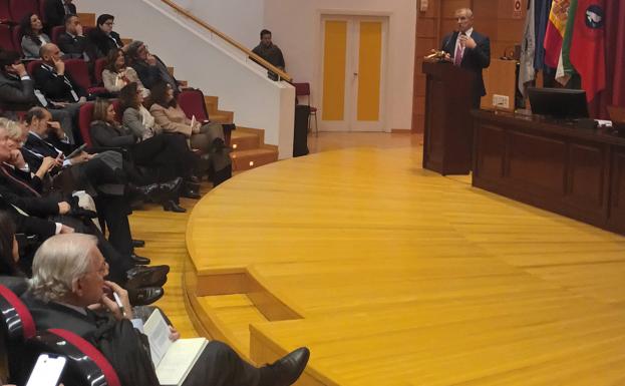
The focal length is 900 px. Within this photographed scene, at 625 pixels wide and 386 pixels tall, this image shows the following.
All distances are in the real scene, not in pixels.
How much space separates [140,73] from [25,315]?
19.4ft

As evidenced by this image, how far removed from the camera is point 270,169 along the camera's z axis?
7.16 m

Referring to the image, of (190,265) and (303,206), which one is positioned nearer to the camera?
(190,265)

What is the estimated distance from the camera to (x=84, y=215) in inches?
173

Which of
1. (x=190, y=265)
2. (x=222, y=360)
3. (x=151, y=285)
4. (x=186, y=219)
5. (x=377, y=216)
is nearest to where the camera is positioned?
(x=222, y=360)

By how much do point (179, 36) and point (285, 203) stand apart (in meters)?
4.40

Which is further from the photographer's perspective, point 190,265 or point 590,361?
point 190,265

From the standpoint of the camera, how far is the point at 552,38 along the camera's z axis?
23.2ft

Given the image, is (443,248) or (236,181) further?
(236,181)

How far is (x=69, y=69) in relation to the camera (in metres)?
7.48

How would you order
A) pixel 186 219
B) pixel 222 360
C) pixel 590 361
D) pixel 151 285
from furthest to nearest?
pixel 186 219 → pixel 151 285 → pixel 590 361 → pixel 222 360

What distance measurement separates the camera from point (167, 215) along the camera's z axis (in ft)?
21.5

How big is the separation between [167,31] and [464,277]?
20.7 ft

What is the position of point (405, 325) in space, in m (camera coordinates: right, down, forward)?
(0.36, 0.51, 3.48)

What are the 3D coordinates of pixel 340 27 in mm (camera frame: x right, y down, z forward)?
(370, -2179, 11828)

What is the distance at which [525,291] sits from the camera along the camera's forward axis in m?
3.96

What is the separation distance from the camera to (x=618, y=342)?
132 inches

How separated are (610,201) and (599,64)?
2101 mm

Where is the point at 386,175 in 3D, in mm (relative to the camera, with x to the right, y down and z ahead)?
(572, -131, 6926)

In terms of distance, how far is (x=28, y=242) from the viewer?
12.6ft

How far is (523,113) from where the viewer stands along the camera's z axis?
610cm

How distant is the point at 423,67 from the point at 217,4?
5083mm

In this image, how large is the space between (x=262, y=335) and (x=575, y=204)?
9.10ft
